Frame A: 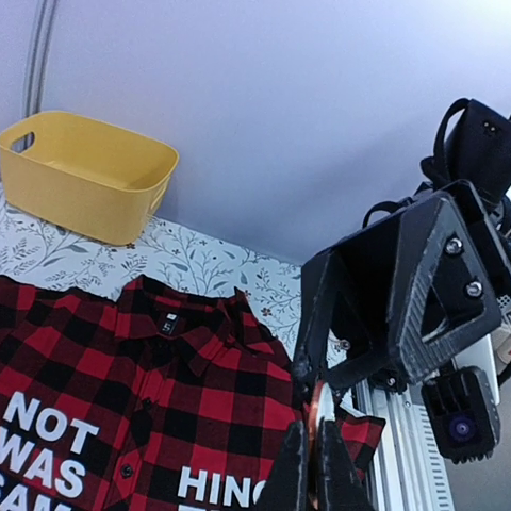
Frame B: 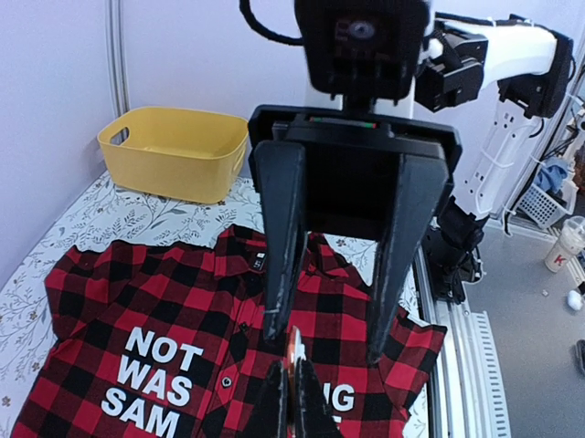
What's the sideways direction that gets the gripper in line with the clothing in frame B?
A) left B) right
A) left
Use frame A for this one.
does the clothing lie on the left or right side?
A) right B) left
B) left
